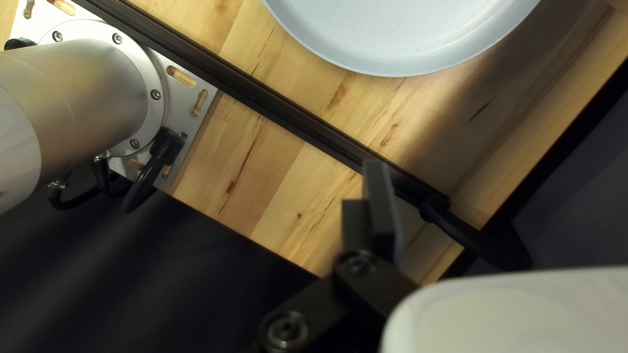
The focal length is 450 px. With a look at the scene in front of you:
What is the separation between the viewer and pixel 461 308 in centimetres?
7.1

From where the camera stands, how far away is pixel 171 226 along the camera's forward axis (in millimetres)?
484

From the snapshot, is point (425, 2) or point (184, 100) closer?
point (425, 2)

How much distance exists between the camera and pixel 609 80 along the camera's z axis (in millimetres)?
367

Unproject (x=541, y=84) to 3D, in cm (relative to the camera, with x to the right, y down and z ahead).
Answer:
(19.3, -7.8, 37.6)

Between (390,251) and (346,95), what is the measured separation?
0.310 meters

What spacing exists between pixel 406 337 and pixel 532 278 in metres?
0.025

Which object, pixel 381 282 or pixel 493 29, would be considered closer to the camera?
pixel 381 282

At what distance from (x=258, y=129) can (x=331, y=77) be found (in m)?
0.085

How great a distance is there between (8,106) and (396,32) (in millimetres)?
280

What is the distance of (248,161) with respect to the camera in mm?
442

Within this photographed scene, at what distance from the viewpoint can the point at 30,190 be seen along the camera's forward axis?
0.976 feet

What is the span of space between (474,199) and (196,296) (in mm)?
290

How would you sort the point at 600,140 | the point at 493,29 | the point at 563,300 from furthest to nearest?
the point at 600,140 > the point at 493,29 > the point at 563,300

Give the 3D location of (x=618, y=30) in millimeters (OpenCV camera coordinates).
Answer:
(243, -117, 353)

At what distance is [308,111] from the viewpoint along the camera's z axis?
41.4 centimetres

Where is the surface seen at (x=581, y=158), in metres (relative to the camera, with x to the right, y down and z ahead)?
(0.237, -0.016, 0.390)

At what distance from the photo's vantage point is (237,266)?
1.582ft

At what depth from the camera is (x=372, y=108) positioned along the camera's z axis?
405 millimetres

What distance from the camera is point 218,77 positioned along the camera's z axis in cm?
39.4

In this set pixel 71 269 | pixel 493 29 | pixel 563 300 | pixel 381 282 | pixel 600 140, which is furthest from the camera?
pixel 71 269

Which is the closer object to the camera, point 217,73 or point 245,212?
point 217,73

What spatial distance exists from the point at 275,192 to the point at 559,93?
0.894ft
